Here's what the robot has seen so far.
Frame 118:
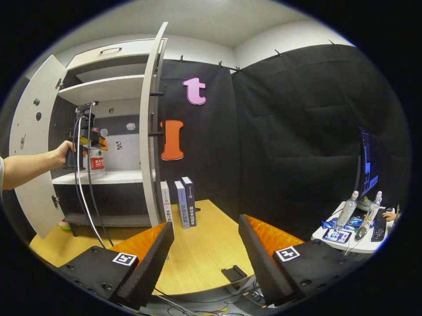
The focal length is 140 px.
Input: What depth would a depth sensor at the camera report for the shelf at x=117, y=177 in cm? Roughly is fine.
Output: 48
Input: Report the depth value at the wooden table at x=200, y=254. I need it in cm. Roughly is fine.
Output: 49
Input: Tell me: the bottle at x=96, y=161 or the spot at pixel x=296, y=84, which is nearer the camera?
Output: bottle at x=96, y=161
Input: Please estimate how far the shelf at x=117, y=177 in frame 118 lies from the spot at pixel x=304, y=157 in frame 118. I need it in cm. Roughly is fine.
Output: 101
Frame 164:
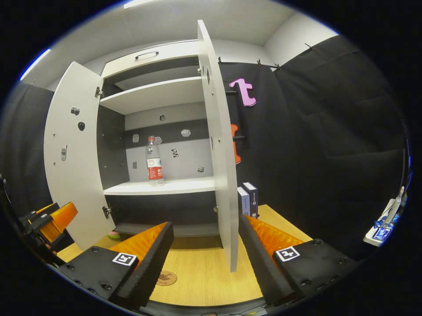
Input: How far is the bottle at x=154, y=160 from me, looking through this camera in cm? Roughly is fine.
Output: 54
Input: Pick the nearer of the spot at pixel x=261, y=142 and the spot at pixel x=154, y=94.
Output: spot at pixel x=154, y=94
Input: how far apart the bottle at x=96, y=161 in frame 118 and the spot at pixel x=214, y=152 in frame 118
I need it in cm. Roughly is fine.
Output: 80
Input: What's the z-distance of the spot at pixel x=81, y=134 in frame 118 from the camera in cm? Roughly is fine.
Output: 31
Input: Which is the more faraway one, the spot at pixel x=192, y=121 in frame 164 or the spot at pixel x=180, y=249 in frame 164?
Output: spot at pixel x=192, y=121 in frame 164
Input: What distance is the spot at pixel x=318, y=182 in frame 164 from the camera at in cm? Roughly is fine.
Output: 77
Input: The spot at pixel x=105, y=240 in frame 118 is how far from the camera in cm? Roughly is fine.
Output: 45
